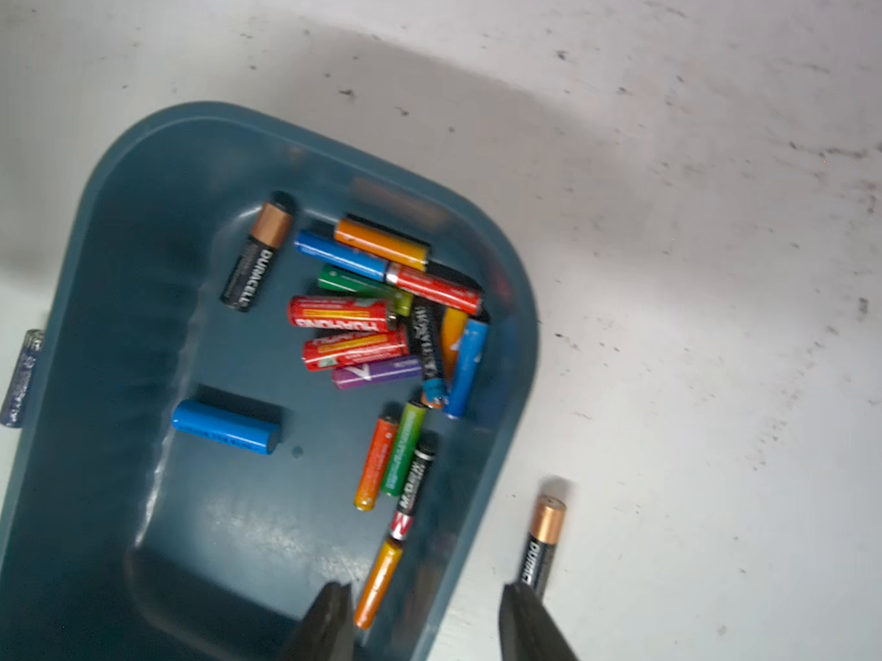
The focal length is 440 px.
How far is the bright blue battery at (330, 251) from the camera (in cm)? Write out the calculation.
Physical size ≈ 4.3 cm
Endpoints: (295, 239), (385, 271)
Size in pixels = √((385 − 295)² + (271 − 239)²) = 96 px
Depth = focal length × physical size ÷ size in pixels = 440 × 4.3 ÷ 96 = 19.7 cm
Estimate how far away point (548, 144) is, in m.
0.191
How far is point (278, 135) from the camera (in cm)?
13.5
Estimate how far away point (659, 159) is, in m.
0.188
